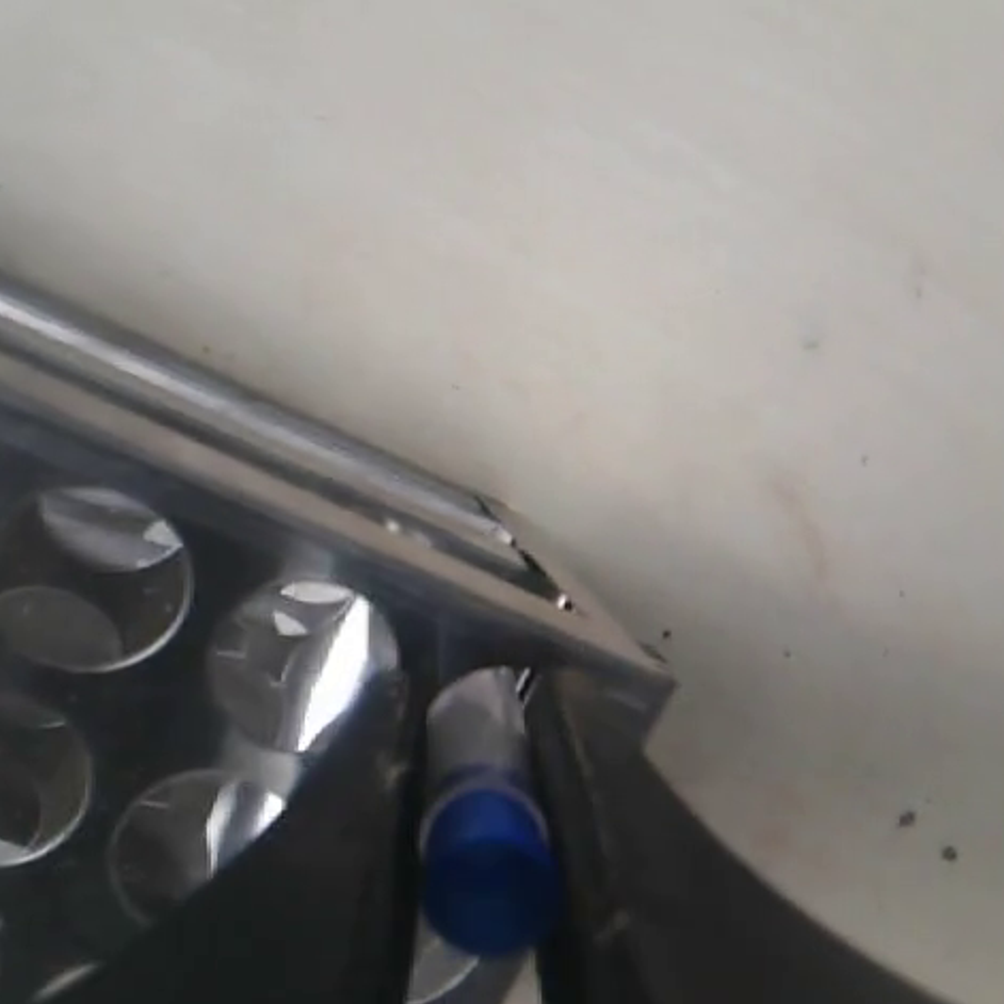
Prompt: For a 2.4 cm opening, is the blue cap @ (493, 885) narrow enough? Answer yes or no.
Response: yes

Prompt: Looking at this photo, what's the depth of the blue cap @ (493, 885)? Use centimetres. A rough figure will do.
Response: 9

